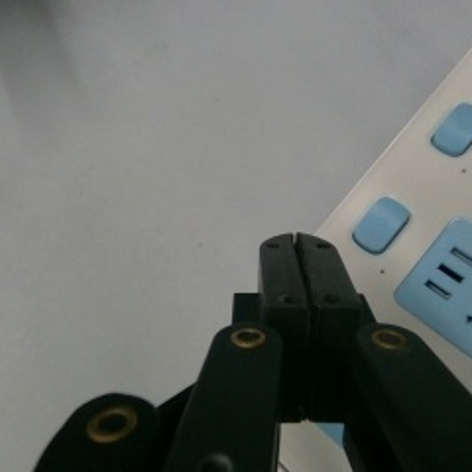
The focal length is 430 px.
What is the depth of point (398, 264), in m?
0.131
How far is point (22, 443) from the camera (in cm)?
17.6
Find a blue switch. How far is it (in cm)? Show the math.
Pixel: (382, 225)
Endpoints: (362, 248), (397, 203)
Apparent span = √((397 - 362)² + (248 - 203)²) = 57 px
Real span ≈ 1.8 cm
Distance = focal length × real span / apparent span = 430 × 1.8 / 57 = 13.6 cm
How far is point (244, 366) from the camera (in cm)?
6.2
